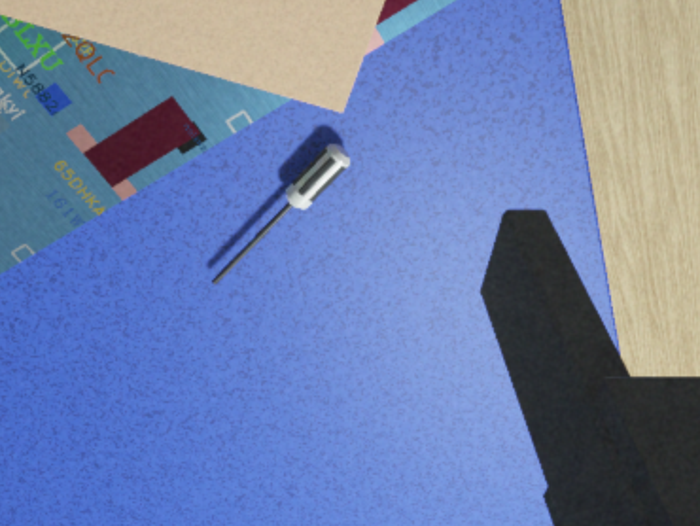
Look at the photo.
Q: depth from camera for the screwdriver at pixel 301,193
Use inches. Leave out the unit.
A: 16.3
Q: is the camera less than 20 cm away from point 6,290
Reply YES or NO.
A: NO
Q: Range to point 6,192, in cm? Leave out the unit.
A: 41.6
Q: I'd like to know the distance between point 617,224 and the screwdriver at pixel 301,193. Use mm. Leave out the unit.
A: 906
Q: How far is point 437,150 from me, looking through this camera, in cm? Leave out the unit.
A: 42.5
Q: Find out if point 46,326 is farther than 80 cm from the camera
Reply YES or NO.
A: NO
